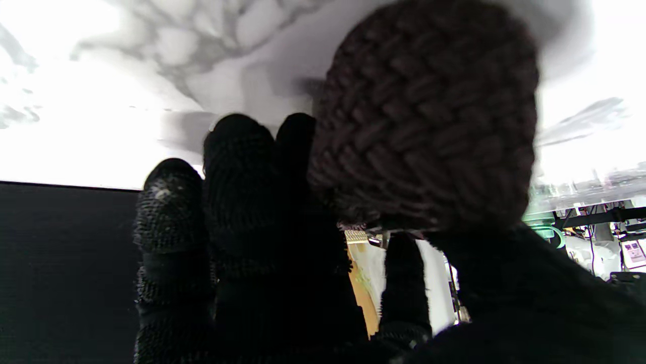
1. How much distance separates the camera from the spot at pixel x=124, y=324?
13.1cm
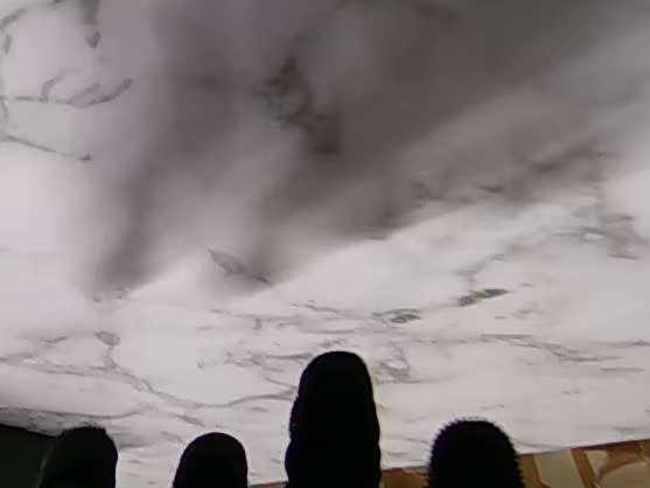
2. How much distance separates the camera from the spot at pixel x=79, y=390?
27.1cm
